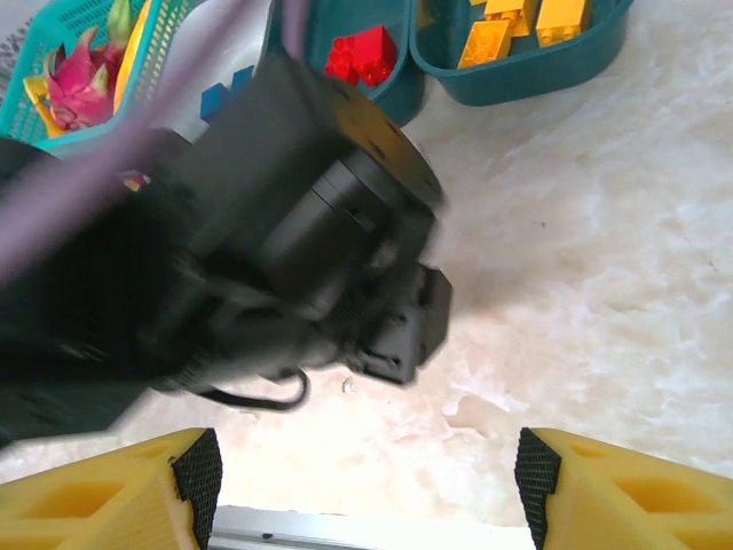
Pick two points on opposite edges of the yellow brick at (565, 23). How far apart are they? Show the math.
Real span ≈ 3.8 cm
Edges: (537, 23), (589, 23)
Apparent span = 589 − 537 = 52 px
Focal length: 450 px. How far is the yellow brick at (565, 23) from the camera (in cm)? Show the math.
Distance = focal length × real span ÷ apparent span = 450 × 3.8 ÷ 52 = 32.9 cm
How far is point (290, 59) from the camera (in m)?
0.12
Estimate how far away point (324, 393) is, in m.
0.40
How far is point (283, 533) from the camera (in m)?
0.38
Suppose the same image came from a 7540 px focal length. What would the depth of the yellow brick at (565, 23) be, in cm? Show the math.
Distance = focal length × real span ÷ apparent span = 7540 × 3.8 ÷ 52 = 551.0 cm
